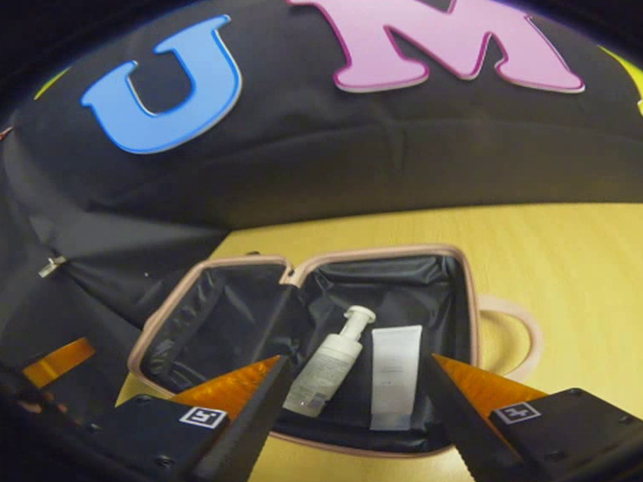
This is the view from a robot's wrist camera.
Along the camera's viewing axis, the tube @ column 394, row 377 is 22 cm out.
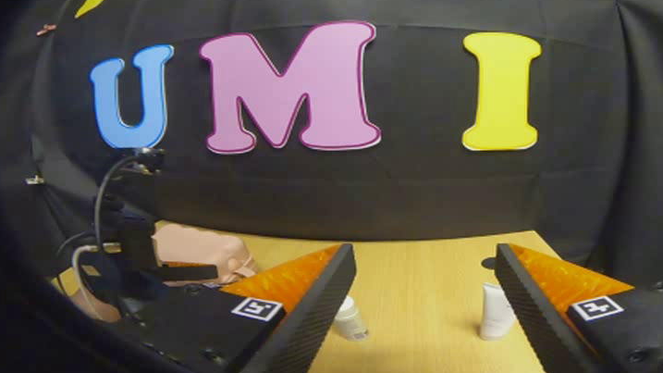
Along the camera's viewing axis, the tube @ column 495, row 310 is 29 cm out.
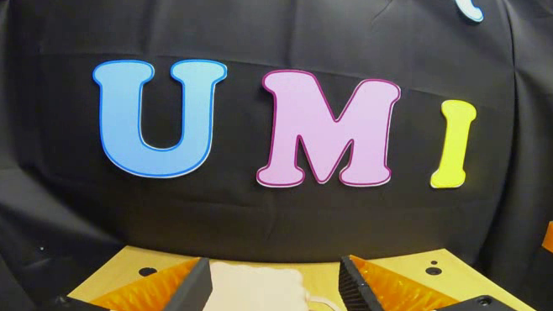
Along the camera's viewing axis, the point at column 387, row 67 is 67 cm out.
